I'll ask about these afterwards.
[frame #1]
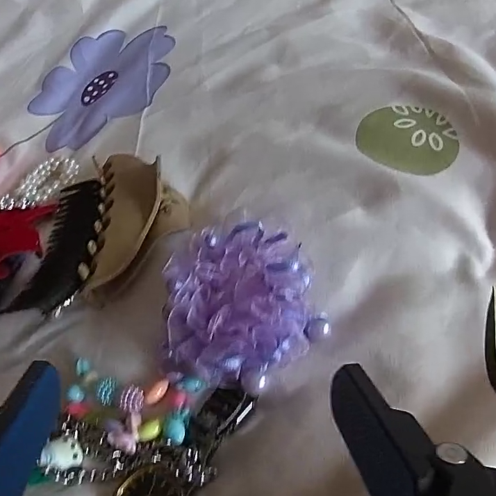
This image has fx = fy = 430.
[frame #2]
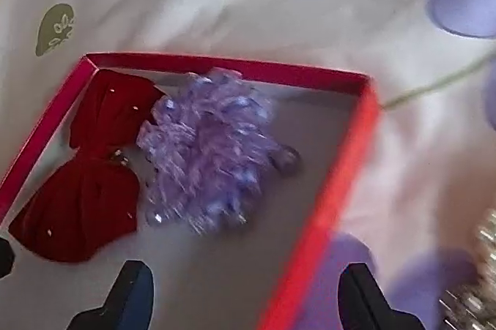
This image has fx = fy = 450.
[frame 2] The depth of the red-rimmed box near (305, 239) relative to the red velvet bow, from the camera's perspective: closer.
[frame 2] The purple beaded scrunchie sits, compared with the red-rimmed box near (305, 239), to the left in the photo.
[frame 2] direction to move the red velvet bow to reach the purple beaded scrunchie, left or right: right
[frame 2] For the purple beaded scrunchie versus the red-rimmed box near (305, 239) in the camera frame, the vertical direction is up.
